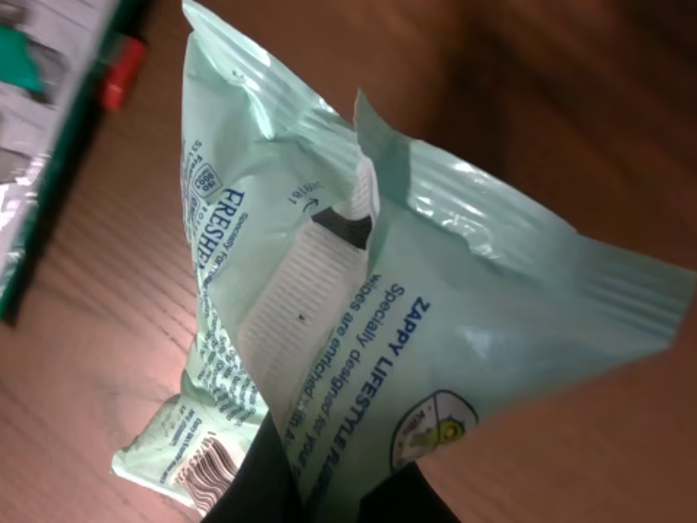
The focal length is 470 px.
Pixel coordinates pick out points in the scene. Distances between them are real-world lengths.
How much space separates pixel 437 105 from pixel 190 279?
0.140m

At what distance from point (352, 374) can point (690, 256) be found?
19.7 centimetres

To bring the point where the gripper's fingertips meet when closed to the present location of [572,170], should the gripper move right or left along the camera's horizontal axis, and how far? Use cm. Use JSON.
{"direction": "right", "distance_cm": 10.1}

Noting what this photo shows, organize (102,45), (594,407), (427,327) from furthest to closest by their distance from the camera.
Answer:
1. (594,407)
2. (102,45)
3. (427,327)

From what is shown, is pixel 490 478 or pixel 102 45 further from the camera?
pixel 490 478

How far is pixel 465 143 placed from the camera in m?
0.206

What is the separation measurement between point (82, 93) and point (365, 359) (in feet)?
0.641

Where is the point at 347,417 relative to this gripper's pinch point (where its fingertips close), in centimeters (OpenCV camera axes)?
(0.6, -1.2, -2.6)

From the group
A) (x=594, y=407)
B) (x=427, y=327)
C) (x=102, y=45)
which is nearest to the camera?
(x=427, y=327)

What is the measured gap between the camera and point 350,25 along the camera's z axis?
0.203 meters

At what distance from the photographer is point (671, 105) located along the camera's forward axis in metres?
0.198

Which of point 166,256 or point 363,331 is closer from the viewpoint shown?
point 363,331

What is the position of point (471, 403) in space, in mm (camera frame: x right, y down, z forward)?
(18, 20, 69)

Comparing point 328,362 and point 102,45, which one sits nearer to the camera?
point 328,362

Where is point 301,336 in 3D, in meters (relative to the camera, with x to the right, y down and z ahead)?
(-0.008, 0.012, 0.075)

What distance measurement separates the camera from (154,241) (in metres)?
0.224

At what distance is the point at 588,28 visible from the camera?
0.644 feet

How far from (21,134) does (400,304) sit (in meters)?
0.208

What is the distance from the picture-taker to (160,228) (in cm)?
22.3

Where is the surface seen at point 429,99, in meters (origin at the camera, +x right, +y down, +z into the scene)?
(0.035, -0.070, 0.205)

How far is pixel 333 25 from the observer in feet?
0.669

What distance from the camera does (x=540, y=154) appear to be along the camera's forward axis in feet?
0.670

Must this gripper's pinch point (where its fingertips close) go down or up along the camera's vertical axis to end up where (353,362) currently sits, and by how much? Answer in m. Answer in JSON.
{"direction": "up", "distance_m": 0.019}

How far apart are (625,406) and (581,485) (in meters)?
0.042

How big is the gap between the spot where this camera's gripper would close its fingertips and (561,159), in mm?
165

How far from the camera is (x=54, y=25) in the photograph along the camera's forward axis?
0.189m

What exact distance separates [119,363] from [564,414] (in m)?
0.216
